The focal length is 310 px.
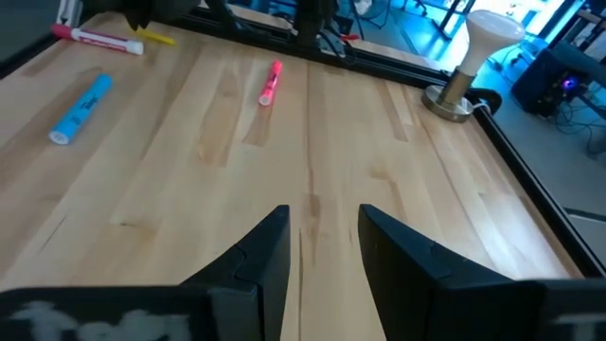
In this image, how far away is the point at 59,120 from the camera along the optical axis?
33.3cm

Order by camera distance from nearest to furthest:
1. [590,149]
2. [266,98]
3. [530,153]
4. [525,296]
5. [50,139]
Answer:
[525,296]
[50,139]
[266,98]
[530,153]
[590,149]

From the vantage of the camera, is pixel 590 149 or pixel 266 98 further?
pixel 590 149

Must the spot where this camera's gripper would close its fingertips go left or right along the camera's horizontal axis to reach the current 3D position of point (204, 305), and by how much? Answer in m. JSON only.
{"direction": "left", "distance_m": 0.021}

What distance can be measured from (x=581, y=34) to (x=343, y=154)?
4.367 meters

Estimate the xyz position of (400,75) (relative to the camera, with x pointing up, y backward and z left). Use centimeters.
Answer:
(19.1, -63.1, -20.3)

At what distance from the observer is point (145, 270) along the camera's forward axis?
24.9 centimetres

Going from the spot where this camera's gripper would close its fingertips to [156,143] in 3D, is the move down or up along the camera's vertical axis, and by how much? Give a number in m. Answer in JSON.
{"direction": "up", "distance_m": 0.047}

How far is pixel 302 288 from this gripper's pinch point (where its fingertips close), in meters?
0.186

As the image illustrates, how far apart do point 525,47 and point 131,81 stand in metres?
4.573

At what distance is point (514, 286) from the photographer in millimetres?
42

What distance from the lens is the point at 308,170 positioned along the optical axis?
382 millimetres

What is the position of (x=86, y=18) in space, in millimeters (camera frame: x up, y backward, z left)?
(245, -498, 350)

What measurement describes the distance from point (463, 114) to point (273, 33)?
0.398m

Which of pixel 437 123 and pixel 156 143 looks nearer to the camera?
pixel 156 143

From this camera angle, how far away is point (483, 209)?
16.35 inches

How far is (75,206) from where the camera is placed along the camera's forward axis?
0.886 ft

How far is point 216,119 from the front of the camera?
1.328ft

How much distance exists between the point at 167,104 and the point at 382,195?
11.81 inches

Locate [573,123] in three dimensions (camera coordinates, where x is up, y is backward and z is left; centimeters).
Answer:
(46.1, -314.5, -281.2)

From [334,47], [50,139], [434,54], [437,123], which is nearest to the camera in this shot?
[50,139]

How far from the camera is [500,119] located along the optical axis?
2.804 m

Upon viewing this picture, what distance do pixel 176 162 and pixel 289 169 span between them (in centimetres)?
12.8

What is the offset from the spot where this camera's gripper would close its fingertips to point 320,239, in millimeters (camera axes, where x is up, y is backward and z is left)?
(-54, -205, -9)

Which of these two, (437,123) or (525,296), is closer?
(525,296)

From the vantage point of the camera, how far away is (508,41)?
482 mm
